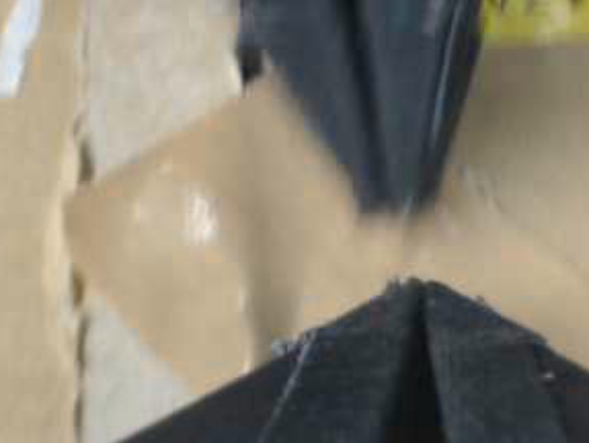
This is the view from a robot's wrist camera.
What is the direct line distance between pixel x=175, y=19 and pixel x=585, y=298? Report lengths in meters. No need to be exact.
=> 0.07
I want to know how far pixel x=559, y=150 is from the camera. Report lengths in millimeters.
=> 187
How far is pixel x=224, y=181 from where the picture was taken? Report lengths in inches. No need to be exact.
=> 7
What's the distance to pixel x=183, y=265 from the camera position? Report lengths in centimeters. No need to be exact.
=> 17
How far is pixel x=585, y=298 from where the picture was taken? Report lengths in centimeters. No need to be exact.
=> 17
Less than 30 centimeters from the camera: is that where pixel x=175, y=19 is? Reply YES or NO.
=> YES.
